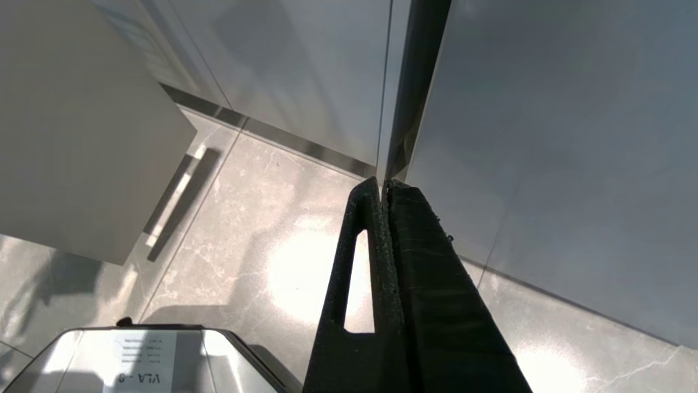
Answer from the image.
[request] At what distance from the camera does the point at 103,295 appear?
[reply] ~78.9 centimetres
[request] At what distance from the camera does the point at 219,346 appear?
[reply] ~63.8 centimetres
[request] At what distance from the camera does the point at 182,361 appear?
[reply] ~63.1 centimetres
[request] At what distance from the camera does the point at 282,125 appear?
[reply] ~82.4 centimetres
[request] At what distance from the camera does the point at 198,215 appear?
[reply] ~81.6 centimetres
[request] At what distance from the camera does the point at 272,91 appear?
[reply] ~72.4 centimetres
